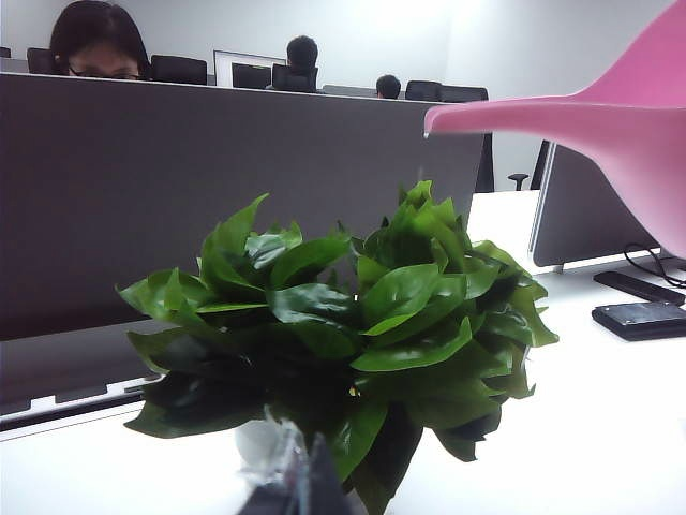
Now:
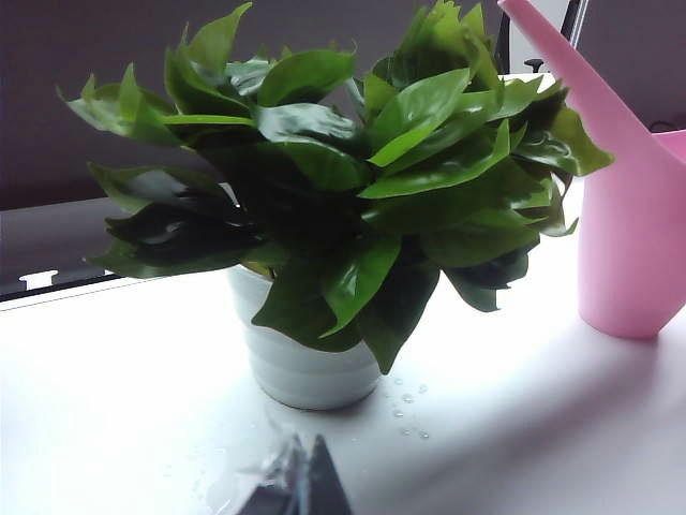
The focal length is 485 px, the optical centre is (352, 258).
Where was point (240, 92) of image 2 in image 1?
[256, 266]
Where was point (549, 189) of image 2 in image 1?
[508, 361]
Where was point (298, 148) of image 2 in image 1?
[304, 327]
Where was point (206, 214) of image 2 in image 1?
[224, 377]
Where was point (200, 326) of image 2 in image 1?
[202, 456]
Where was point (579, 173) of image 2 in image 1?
[534, 344]
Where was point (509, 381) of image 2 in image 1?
out of view
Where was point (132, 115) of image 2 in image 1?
[174, 308]
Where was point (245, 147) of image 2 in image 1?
[261, 327]
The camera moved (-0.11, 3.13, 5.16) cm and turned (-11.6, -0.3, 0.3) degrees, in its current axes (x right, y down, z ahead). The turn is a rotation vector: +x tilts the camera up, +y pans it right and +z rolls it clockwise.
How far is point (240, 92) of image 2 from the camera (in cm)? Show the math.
Match in image 1: (256, 266)
Lens distortion: small
Without the rotation = (256, 266) rotated by (11.6, 0.3, -0.3) degrees = (257, 167)
Disparity in y = 167 - 92 = 75 px
Pixels from centre = 167 - 258 = -91 px
Depth = (focal length * move down - pixels from centre * move ahead) / disparity = (485 * 3.13 - (-91) * 5.16) / 75 = (1518.05 - (-469.56)) / 75 = 1987.61 / 75 = 26.5 cm
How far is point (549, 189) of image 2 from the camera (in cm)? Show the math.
Match in image 1: (508, 361)
Lens distortion: small
Without the rotation = (508, 361) rotated by (11.6, 0.3, -0.3) degrees = (508, 261)
Disparity in y = 261 - 189 = 72 px
Pixels from centre = 261 - 258 = 3 px
Depth = (focal length * move down - pixels from centre * move ahead) / disparity = (485 * 3.13 - 3 * 5.16) / 72 = (1518.05 - 15.48) / 72 = 1502.57 / 72 = 20.9 cm
